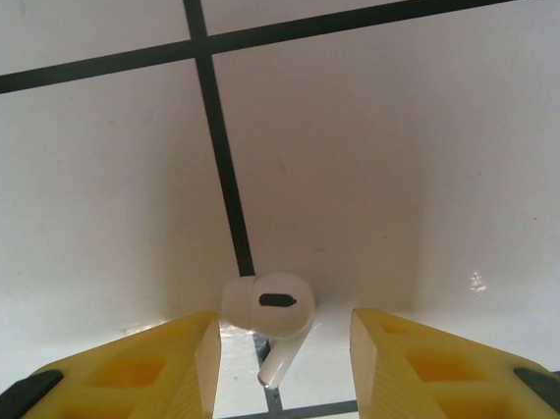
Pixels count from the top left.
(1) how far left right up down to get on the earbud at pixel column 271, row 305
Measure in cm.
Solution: Left: 0.3 centimeters and up: 0.5 centimeters.
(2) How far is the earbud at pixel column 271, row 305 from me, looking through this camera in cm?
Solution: Around 9.3 centimeters.
